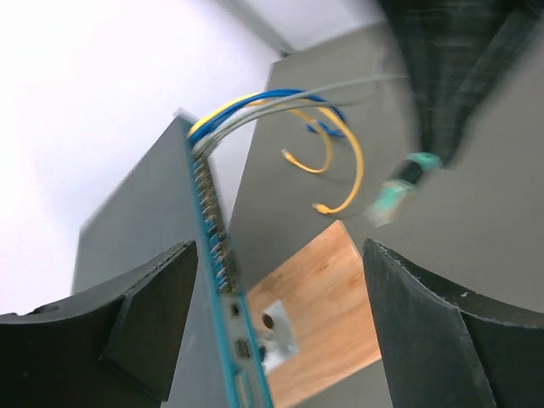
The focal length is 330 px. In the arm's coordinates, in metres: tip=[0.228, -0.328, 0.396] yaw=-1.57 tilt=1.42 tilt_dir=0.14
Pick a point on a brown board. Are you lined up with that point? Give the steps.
Brown board: at (327, 314)
Going straight down, the gripper lands at: (492, 332)
Error right in the image ≈ -0.223 m
Error up in the image ≈ 0.045 m
Image right, in the arm's axes = (cos(yaw), sin(yaw)) = (cos(-1.57), sin(-1.57)) = (0.001, -1.000)
Image up, in the arm's axes = (-sin(yaw), cos(yaw)) = (1.000, 0.001)
Move = error right * image right + error up * image up = -0.223 * (0.001, -1.000) + 0.045 * (1.000, 0.001) = (0.045, 0.223) m
Target = tip + move = (0.228, -0.328) + (0.045, 0.223) = (0.273, -0.105) m
Length of the move = sqrt(0.045^2 + 0.223^2) = 0.227 m
Lined up (within 0.02 m)? 0.227 >= 0.02, so no
